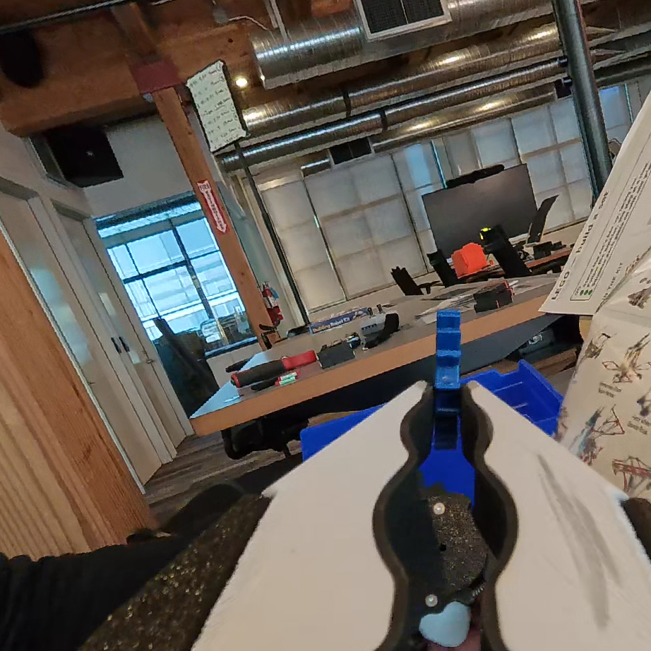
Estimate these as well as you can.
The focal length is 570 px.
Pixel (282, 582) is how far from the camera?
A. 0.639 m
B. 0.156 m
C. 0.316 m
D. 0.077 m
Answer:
D
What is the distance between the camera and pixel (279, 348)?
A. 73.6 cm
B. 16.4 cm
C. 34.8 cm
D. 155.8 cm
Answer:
D
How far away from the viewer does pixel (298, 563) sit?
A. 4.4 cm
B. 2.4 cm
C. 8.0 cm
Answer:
C
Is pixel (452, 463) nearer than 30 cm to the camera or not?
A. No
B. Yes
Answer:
A
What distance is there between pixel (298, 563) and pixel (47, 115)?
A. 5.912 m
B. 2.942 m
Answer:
A
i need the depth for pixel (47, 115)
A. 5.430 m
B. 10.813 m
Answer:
A
